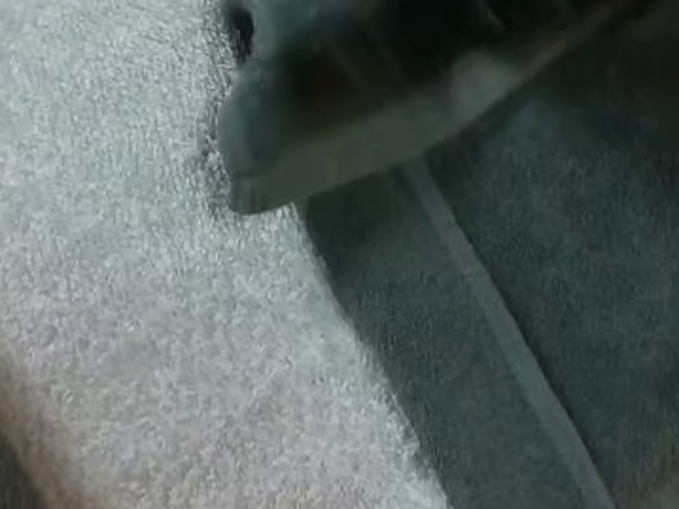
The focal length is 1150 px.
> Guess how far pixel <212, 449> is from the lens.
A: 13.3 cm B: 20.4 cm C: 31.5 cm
C
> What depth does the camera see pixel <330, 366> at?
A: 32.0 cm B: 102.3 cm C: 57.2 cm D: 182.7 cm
A
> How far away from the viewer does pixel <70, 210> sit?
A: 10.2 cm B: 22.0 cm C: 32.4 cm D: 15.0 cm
C
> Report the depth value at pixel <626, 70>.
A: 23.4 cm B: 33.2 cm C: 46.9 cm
B
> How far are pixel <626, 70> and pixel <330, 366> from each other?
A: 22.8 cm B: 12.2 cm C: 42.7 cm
B
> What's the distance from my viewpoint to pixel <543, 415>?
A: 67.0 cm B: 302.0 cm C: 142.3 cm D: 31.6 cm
D
